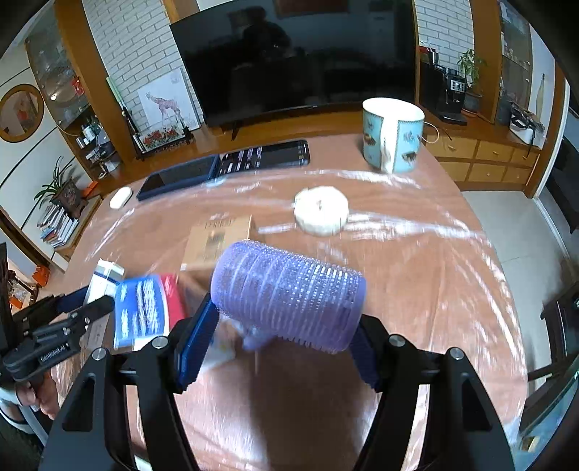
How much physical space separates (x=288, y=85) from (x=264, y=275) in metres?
1.184

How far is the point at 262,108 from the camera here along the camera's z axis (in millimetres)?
1047

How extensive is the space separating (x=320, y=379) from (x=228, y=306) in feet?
0.336

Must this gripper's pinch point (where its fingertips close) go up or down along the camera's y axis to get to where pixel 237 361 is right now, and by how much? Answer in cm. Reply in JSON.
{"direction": "down", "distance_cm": 6.1}

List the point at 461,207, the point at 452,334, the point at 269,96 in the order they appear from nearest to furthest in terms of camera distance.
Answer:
the point at 452,334 < the point at 461,207 < the point at 269,96

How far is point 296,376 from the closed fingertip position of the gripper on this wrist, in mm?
70

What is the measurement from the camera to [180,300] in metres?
0.126

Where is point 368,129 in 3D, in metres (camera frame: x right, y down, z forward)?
(0.115, -0.146, 0.240)

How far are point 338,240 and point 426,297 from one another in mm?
103

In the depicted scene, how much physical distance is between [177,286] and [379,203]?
0.219 metres

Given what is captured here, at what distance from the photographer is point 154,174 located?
36.6 cm

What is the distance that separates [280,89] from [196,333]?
3.983 ft

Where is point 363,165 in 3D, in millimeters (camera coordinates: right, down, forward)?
(119, -110, 281)

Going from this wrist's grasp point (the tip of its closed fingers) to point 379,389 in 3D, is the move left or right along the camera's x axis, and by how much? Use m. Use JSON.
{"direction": "right", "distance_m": 0.035}

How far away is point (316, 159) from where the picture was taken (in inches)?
12.04

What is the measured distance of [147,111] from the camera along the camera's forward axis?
126.5cm

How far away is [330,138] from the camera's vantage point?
0.338m

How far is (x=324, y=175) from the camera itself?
0.280 metres

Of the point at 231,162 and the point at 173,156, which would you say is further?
the point at 173,156

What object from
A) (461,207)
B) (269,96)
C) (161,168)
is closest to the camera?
(461,207)

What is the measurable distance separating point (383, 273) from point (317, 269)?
118 mm

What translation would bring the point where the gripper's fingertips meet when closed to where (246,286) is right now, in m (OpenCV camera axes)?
(-0.015, -0.018, -0.034)

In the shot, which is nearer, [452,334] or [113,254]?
[452,334]

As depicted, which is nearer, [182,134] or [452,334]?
[452,334]

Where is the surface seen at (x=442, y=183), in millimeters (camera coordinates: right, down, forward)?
(222, -82, 233)

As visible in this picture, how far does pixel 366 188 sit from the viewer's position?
9.85 inches

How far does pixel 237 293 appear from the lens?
0.315 feet
